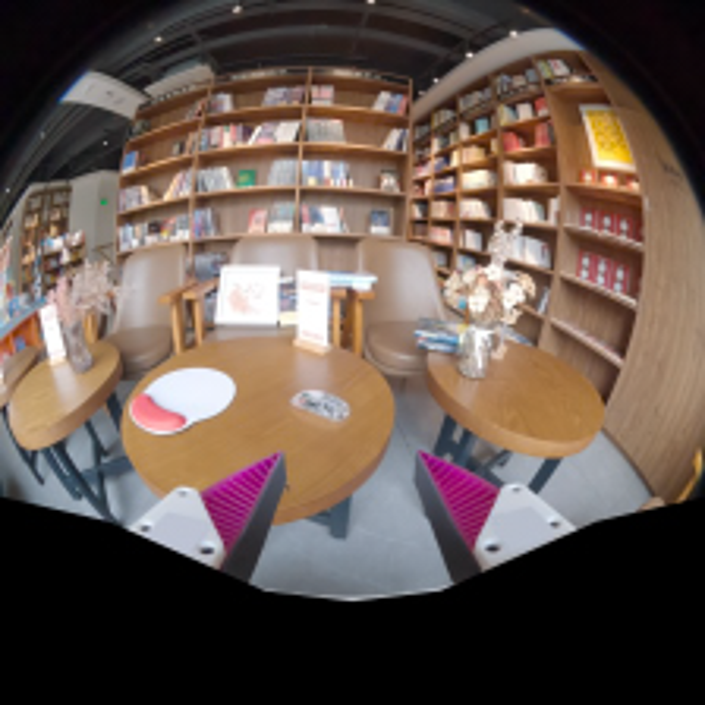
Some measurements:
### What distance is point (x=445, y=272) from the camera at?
142.2 in

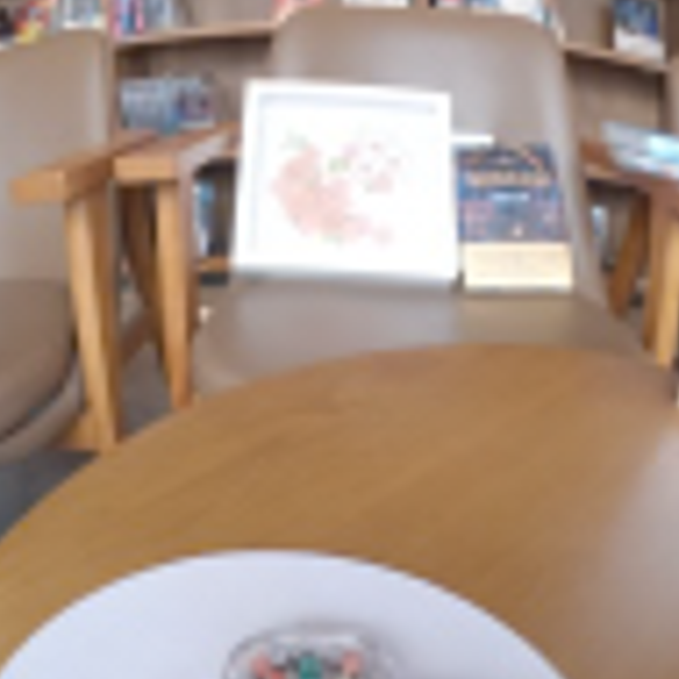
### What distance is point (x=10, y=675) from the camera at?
7.5 in

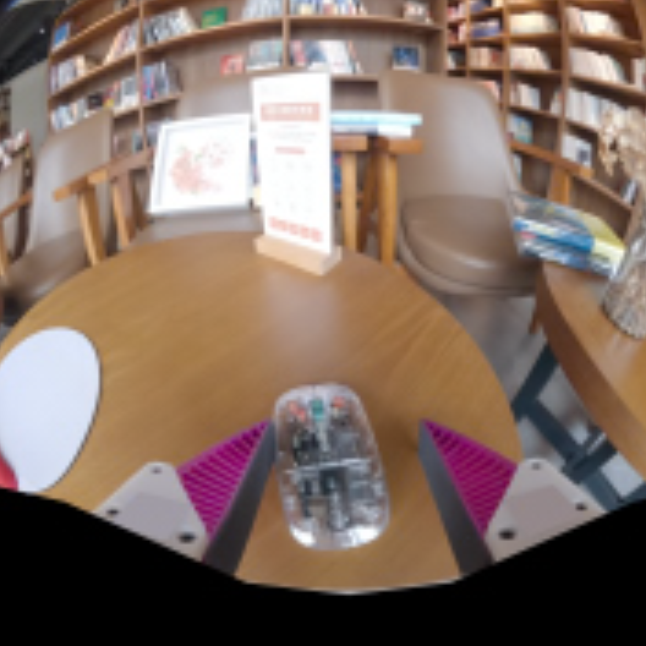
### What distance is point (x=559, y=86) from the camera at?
55.6 in

